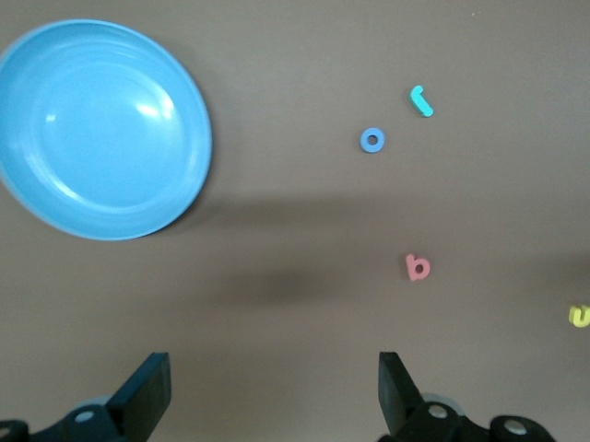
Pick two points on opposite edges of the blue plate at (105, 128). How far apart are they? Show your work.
True span ≈ 19.8 cm
Opposite edges: (105, 22), (105, 239)
Span in the image = 239 - 22 = 217 px
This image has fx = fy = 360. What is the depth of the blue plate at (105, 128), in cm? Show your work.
Distance from the camera = focal length × true span / span in the image = 360 × 19.8 / 217 = 32.8 cm
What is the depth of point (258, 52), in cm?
34.4
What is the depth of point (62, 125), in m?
0.339
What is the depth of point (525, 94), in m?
0.374
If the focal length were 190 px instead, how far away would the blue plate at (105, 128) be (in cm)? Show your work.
Distance from the camera = focal length × true span / span in the image = 190 × 19.8 / 217 = 17.3 cm
